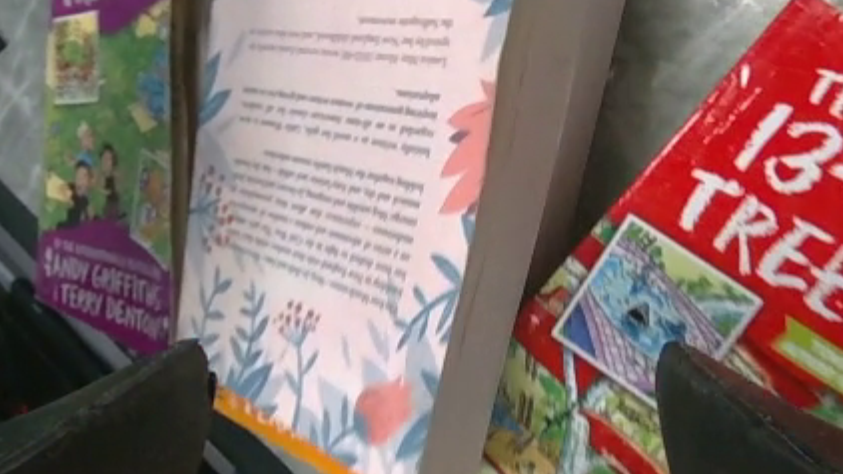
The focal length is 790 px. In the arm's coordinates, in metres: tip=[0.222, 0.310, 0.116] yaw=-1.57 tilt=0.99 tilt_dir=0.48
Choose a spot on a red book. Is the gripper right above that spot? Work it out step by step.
Red book: pixel (840, 231)
Going straight down, the gripper lands at: (593, 327)
Error right in the image ≈ 0.058 m
Error up in the image ≈ 0.025 m
Image right, in the arm's axes = (cos(yaw), sin(yaw)) = (cos(-1.57), sin(-1.57)) = (0.001, -1.000)
Image up, in the arm's axes = (-sin(yaw), cos(yaw)) = (1.000, 0.001)
Move = error right × image right + error up × image up = 0.058 × (0.001, -1.000) + 0.025 × (1.000, 0.001) = (0.025, -0.058) m
Goal = tip + move = (0.222, 0.310) + (0.025, -0.058) = (0.247, 0.252) m
Length of the move = √(0.025² + (-0.058)²) = 0.063 m
Lined up (within 0.02 m)? 0.063 ≥ 0.02, so no
